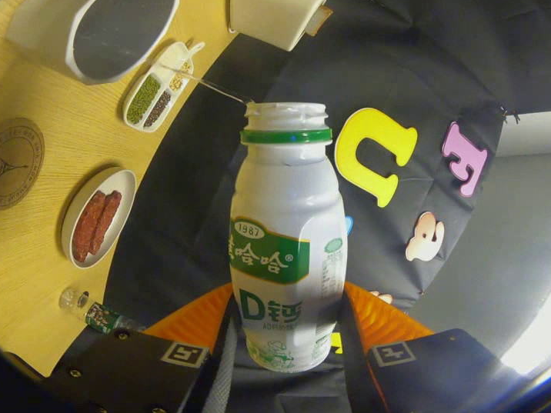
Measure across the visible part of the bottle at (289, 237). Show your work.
Physical size ≈ 5.0 cm
Opposite edges: (229, 237), (346, 237)
Size in pixels = 346 − 229 = 117 px
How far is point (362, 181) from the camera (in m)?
0.923
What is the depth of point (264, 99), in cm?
78.4
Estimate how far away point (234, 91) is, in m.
0.755
